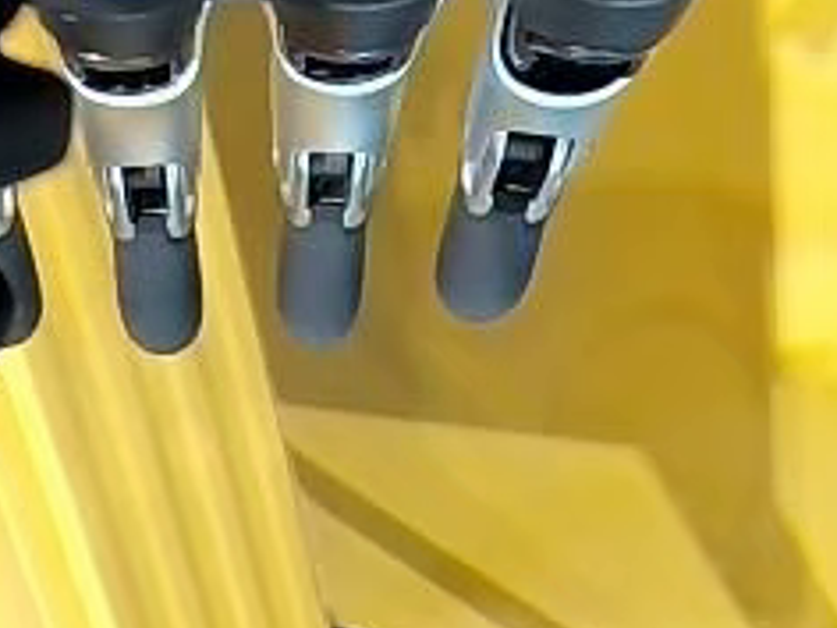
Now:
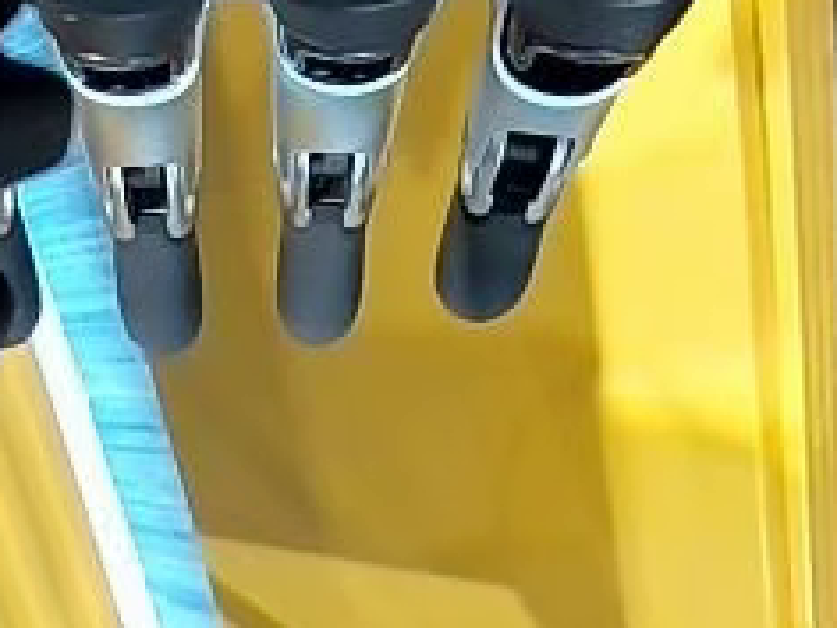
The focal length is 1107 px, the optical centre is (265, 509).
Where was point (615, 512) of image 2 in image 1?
[772, 351]
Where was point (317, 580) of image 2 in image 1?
[409, 447]
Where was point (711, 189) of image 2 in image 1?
out of view
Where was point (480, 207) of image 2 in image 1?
on the gripper
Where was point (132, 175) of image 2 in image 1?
on the gripper
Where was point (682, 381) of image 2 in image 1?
out of view
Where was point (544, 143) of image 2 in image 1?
on the gripper
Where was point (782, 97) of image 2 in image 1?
out of view
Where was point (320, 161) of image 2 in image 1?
on the gripper
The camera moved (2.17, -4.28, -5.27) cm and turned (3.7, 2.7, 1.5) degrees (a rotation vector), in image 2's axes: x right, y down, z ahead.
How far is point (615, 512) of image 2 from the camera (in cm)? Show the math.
In image 1: (772, 351)
Lens distortion: small
Without the rotation = (772, 351) rotated by (-3.7, -2.7, -1.5) degrees = (704, 414)
Shift in y = 414 - 512 = -98 px
Pixels from centre = 414 - 509 = -95 px
Depth = (focal length * move down - pixels from centre * move ahead) / shift = (1107 * (-4.28) - (-95) * (-5.27)) / (-98) = (-4737.96 - 500.65) / (-98) = -5238.61 / (-98) = 53.5 cm
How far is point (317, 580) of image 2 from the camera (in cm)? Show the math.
In image 1: (409, 447)
Lens distortion: small
Without the rotation = (409, 447) rotated by (-3.7, -2.7, -1.5) degrees = (355, 516)
Shift in y = 516 - 580 = -64 px
Pixels from centre = 516 - 509 = 7 px
Depth = (focal length * move down - pixels from centre * move ahead) / shift = (1107 * (-4.28) - 7 * (-5.27)) / (-64) = (-4737.96 - (-36.89)) / (-64) = -4701.07 / (-64) = 73.5 cm
